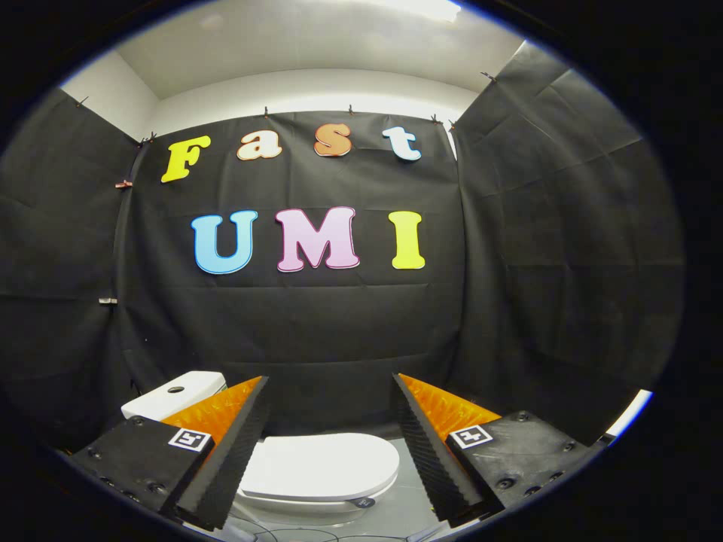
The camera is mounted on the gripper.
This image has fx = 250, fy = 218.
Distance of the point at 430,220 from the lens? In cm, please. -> 116.7
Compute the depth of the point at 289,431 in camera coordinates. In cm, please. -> 87.4
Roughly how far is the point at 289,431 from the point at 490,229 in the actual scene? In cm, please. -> 143.4
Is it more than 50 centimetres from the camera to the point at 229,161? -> yes
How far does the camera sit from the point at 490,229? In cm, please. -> 105.2
